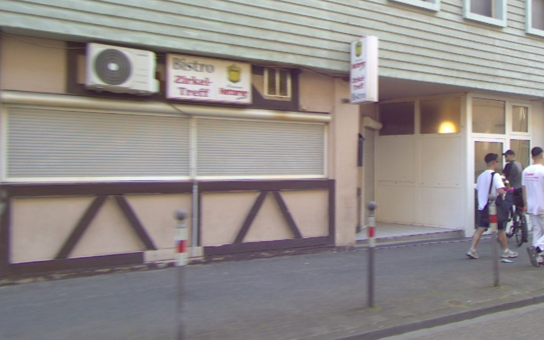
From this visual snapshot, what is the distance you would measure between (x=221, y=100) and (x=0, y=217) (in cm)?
302

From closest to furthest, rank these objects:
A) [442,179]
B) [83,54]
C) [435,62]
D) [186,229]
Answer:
[83,54]
[186,229]
[435,62]
[442,179]

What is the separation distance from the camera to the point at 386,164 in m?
10.5

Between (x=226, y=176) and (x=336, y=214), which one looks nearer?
(x=226, y=176)

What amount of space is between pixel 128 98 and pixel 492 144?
8.84 metres

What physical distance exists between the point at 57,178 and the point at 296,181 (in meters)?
3.31

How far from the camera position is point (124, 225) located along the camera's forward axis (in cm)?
659

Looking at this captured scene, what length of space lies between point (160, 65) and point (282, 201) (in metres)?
2.68

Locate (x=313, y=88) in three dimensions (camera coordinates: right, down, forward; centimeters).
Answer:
(70, -130, 761)

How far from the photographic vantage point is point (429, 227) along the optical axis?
973 cm

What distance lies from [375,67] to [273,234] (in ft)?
10.5

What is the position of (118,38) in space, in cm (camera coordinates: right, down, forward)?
(-190, -160, 612)

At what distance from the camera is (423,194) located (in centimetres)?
989

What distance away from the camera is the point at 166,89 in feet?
21.4

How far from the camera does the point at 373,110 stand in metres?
10.8

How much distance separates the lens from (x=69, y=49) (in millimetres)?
6111

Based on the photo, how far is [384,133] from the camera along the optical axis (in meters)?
10.6

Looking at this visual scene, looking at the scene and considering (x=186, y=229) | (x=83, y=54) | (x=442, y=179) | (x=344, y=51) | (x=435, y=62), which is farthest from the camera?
(x=442, y=179)

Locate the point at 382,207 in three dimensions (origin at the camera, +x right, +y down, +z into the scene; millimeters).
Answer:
(2631, 864, 10677)

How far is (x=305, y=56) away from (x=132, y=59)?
2.52 m

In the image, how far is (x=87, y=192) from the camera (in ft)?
20.5

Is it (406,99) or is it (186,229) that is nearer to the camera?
(186,229)

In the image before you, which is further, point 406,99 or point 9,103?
point 406,99
